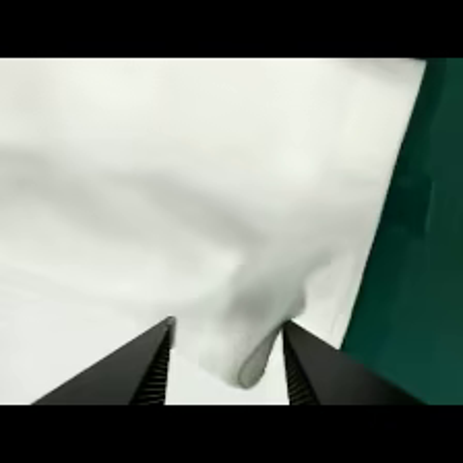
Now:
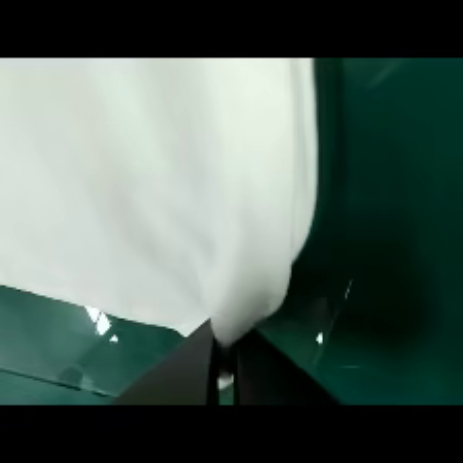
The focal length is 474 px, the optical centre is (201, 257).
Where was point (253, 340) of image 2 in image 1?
on the gripper
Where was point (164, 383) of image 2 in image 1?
on the gripper
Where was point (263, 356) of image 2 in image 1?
on the gripper
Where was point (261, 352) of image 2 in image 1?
on the gripper
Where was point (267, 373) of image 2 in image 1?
on the gripper
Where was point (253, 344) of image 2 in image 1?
on the gripper
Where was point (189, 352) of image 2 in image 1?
on the gripper
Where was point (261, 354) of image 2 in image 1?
on the gripper
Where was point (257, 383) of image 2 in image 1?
on the gripper
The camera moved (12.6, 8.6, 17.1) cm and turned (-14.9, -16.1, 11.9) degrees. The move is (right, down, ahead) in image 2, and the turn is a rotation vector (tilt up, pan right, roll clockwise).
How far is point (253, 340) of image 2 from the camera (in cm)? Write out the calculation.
In image 1: it moves with the camera, so can't triangulate
Depth ~ 14.5 cm
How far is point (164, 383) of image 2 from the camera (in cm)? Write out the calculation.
In image 1: it moves with the camera, so can't triangulate
Depth ~ 11.3 cm
